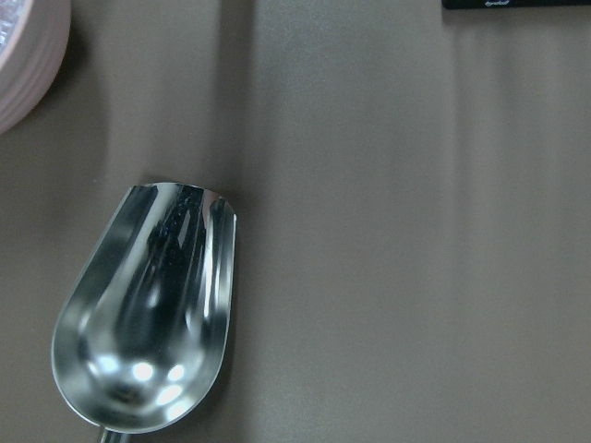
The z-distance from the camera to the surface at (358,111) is 28.7 cm.
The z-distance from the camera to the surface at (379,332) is 28.4 cm.
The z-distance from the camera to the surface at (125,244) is 26.2 cm.
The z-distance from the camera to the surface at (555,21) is 29.0 cm.
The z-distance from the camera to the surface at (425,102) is 28.8 cm.
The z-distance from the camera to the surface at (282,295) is 28.4 cm.
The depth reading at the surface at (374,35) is 28.9 cm.
